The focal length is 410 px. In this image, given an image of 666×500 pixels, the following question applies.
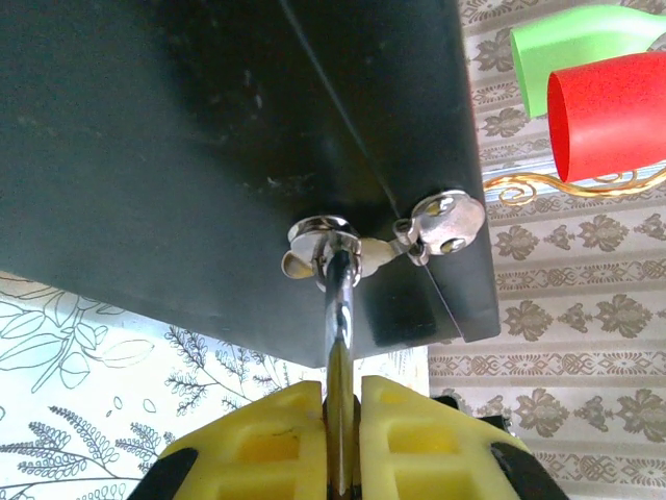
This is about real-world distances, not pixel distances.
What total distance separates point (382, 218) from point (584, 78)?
260mm

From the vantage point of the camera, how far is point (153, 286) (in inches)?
4.34

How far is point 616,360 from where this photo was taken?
59.5cm

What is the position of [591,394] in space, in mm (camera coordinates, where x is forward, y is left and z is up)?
(590, -375, -211)

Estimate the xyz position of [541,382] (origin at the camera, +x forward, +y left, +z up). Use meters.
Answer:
(0.620, -0.316, -0.203)

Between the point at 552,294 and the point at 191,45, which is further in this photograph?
the point at 552,294

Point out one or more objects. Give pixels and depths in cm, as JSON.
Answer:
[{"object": "chrome hasp", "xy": [325, 247], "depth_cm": 8.9}]

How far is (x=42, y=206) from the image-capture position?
0.077m

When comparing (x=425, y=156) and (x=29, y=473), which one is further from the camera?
(x=29, y=473)

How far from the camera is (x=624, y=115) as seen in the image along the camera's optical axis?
0.849 feet

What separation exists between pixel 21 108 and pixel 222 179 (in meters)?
0.031

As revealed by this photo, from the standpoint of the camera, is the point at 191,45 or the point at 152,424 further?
the point at 152,424

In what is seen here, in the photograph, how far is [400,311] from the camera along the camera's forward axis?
14.6 cm

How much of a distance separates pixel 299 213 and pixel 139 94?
3.8 centimetres

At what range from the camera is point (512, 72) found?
1.798 ft

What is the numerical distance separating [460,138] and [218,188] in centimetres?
4.6

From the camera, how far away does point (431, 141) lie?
0.232 ft

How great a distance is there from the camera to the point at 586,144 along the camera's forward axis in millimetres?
268
